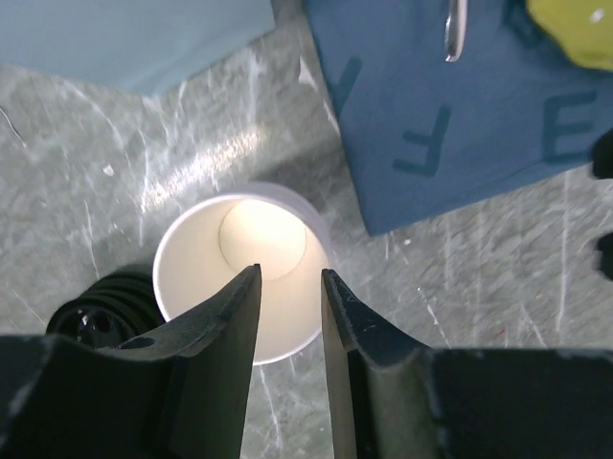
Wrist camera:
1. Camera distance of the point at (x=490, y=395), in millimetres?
31 mm
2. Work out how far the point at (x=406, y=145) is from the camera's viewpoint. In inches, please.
11.6 in
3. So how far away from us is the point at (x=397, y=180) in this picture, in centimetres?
30.0 cm
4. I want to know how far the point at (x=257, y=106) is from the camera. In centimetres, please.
29.5 cm
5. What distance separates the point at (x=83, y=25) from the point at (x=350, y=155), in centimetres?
19.2 cm
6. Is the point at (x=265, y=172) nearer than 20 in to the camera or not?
yes
